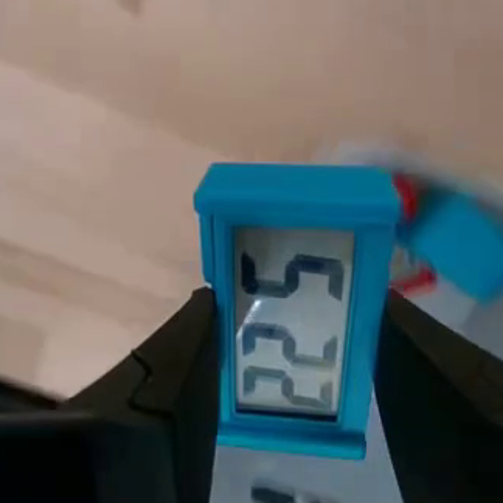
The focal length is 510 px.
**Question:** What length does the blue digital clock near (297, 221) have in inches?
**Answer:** Looks like 2.4 inches.

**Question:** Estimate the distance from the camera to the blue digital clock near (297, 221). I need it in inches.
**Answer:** Around 3.5 inches.

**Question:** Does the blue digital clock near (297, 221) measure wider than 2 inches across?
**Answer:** nope

